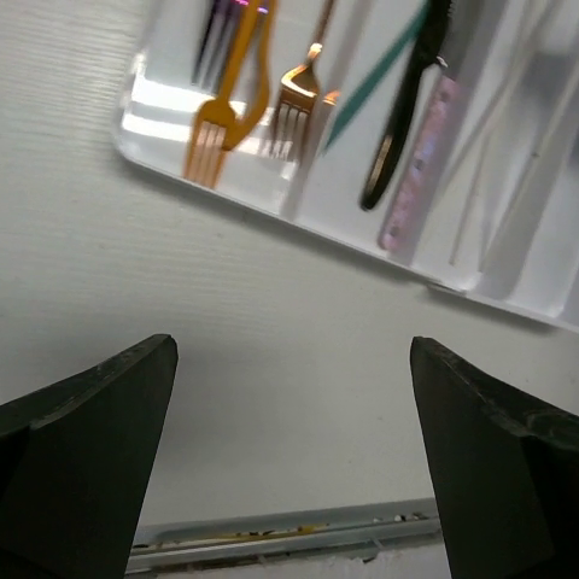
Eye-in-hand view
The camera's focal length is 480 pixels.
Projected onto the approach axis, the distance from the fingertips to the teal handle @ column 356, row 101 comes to 0.194 m.
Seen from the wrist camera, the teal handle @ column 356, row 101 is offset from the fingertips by 0.034 m right.
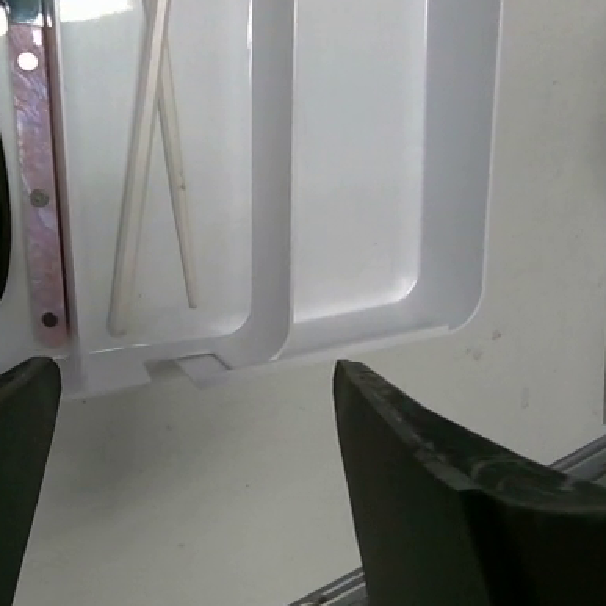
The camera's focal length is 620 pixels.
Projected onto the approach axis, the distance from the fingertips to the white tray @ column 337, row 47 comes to 0.166 m.
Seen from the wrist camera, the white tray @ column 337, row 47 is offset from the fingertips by 0.055 m right.
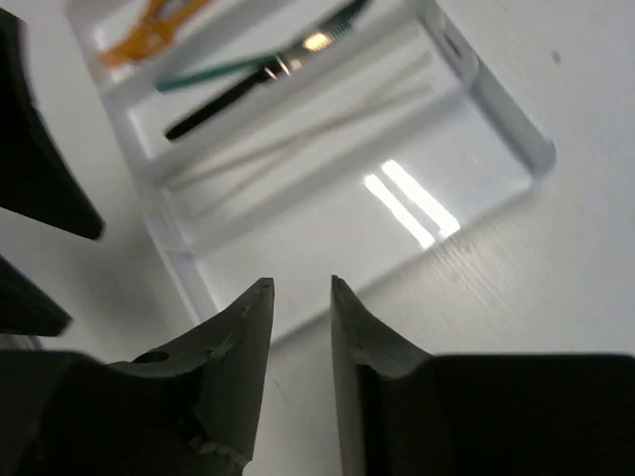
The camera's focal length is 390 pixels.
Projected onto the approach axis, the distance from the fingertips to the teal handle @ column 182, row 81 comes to 0.247 m.
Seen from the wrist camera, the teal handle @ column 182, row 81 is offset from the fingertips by 0.116 m left.
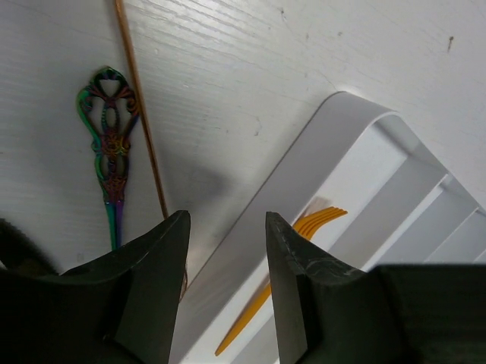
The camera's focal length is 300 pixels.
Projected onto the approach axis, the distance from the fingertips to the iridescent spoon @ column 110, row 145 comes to 0.019 m.
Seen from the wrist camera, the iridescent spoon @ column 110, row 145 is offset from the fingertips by 0.053 m left.
